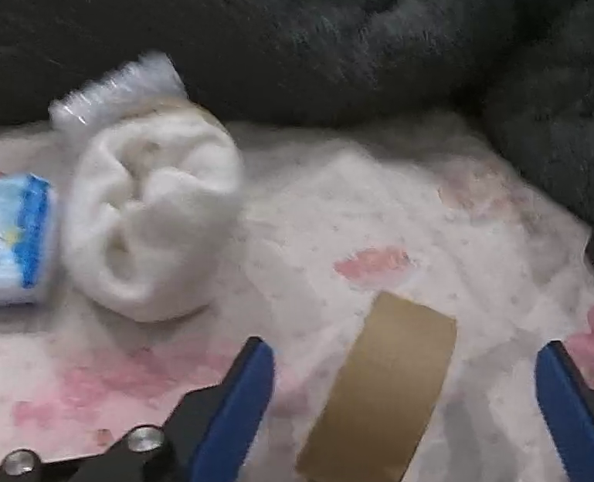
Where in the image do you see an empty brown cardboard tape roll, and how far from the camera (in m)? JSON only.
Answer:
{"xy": [378, 399], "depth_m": 0.089}

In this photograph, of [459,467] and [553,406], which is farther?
[459,467]

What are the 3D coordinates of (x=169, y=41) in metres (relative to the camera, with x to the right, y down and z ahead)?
(-0.063, -0.090, 0.201)

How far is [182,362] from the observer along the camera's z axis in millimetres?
133

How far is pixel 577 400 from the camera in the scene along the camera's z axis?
80mm

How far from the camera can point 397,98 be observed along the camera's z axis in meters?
0.238

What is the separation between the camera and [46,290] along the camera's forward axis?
0.144m

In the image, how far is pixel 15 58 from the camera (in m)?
0.193

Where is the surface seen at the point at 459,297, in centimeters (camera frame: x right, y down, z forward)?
(5.7, 2.0, 16.0)

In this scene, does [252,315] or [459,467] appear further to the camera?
[252,315]

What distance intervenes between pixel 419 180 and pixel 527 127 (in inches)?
2.92

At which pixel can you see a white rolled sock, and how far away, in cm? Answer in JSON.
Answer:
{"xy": [152, 230], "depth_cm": 12.2}

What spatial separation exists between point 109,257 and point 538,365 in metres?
0.115

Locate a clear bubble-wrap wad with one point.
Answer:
(115, 94)

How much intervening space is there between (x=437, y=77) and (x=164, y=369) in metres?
0.198

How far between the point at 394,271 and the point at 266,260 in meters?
0.046

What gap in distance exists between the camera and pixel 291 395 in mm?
127

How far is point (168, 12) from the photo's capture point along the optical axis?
0.642 feet

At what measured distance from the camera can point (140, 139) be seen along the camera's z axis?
136mm

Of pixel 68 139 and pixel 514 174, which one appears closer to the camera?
pixel 68 139
